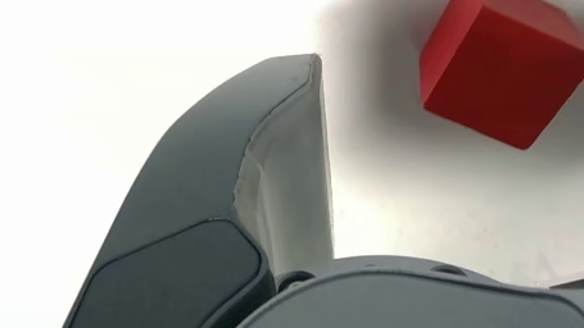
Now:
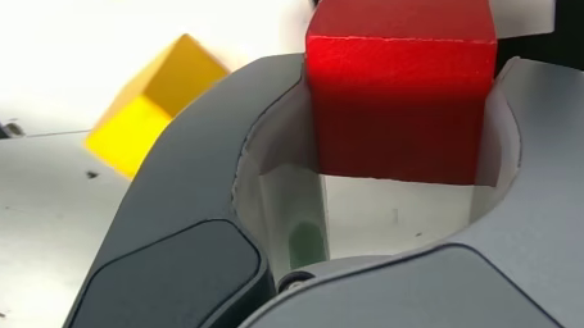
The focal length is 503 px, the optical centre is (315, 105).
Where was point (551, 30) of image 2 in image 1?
out of view
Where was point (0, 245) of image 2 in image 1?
out of view
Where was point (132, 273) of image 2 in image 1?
on the gripper
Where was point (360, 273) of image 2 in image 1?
on the gripper
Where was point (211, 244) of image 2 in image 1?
on the gripper
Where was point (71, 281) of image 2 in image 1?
out of view
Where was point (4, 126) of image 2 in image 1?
out of view
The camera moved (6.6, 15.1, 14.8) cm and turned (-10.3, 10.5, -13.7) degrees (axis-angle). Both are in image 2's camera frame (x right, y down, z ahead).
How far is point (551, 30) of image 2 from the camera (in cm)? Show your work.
Match in image 1: out of view, so can't triangulate
Depth by eye ≈ 17.0 cm
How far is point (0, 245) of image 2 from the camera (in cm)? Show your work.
Match in image 1: out of view, so can't triangulate
Depth by eye ≈ 31.9 cm
